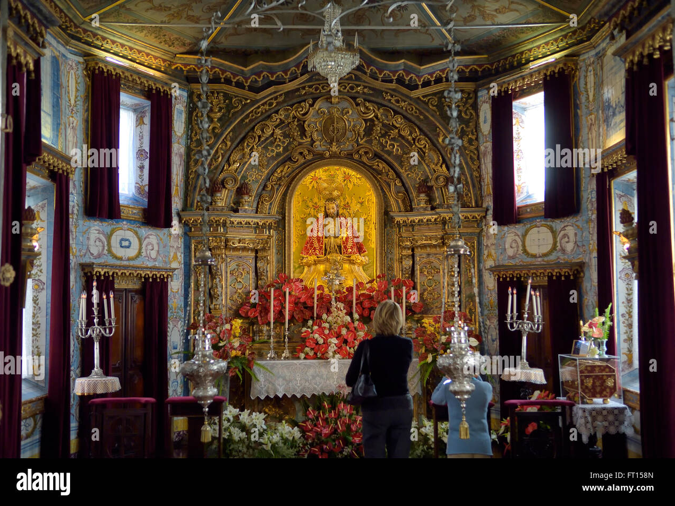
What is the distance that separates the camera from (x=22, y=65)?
6114 mm

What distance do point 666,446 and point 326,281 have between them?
18.3 ft

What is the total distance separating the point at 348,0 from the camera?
9469mm

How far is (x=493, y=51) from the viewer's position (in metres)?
10.0

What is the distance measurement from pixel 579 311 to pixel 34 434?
705cm

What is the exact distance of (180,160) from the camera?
1030 centimetres

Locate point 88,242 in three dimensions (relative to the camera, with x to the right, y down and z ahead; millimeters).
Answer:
(-3458, -140, 8878)

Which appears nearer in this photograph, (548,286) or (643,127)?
(643,127)

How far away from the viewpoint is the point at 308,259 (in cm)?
1062

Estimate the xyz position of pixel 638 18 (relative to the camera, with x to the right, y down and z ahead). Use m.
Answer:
(3.07, -2.40, 6.56)

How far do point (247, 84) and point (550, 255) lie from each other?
18.0 feet

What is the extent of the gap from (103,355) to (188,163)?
3.41 meters

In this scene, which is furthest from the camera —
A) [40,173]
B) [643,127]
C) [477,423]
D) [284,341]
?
[284,341]

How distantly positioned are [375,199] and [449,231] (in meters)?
1.41

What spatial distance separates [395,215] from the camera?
1056 cm

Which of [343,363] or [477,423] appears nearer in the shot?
[477,423]

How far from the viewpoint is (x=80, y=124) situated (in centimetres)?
893

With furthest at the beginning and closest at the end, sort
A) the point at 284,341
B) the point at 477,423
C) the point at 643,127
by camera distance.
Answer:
the point at 284,341
the point at 643,127
the point at 477,423

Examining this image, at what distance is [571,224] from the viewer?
29.1 feet

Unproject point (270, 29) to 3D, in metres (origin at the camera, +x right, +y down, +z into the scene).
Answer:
(-1.05, -3.47, 9.95)

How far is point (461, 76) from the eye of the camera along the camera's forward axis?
33.8ft

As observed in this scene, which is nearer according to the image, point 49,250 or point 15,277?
point 15,277

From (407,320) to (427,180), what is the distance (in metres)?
2.31
